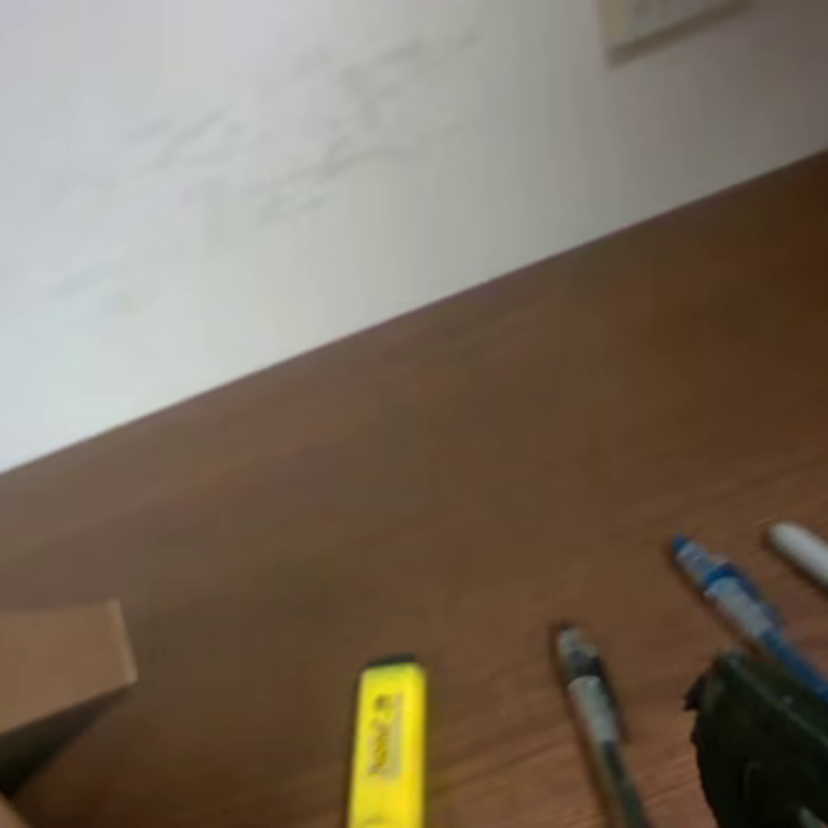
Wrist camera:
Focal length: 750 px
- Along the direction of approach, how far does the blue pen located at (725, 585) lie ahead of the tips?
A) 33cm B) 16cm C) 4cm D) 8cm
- B)
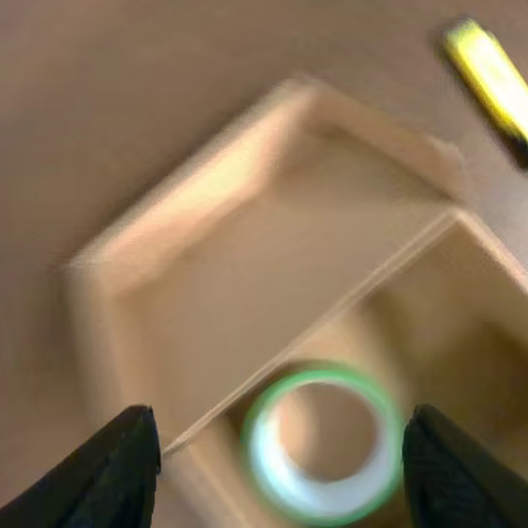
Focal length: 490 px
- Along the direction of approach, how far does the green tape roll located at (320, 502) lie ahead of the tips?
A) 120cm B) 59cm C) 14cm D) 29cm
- C)
